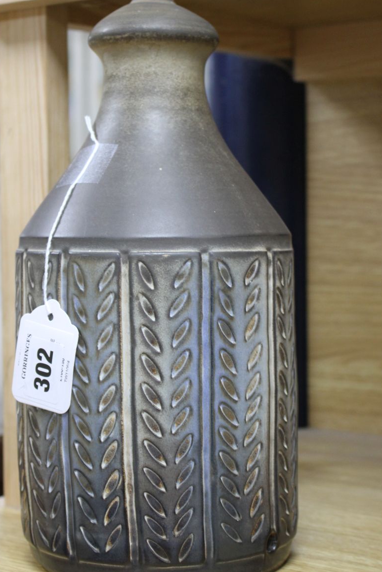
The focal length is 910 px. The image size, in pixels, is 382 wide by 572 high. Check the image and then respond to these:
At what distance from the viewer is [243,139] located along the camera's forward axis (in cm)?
124

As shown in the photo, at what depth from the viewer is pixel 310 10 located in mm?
1056

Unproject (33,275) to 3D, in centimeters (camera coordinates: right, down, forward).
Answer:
(-12, -1, 67)

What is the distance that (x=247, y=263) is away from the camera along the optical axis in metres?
0.65

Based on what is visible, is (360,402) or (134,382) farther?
(360,402)

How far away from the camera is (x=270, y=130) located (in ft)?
4.08

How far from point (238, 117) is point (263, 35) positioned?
0.12 meters

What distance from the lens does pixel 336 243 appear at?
126 cm

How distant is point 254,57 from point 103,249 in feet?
2.22

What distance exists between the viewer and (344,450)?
1125mm

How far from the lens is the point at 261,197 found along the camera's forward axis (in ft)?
2.32

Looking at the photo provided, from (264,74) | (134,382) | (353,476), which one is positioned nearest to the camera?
(134,382)

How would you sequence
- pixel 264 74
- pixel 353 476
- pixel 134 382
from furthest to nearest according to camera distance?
1. pixel 264 74
2. pixel 353 476
3. pixel 134 382

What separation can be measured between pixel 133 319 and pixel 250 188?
15 centimetres

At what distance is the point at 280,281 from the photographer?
2.25 feet

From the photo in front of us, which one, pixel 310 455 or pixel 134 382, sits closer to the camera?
pixel 134 382

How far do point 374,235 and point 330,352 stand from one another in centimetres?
18

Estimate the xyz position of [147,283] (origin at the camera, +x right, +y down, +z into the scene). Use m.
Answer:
(-0.03, 0.00, 0.62)

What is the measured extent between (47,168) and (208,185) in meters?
0.22

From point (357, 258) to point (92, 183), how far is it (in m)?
0.65

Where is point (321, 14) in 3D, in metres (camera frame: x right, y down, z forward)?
(0.16, -0.33, 1.09)

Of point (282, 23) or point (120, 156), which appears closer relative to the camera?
point (120, 156)

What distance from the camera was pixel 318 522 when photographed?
82 cm
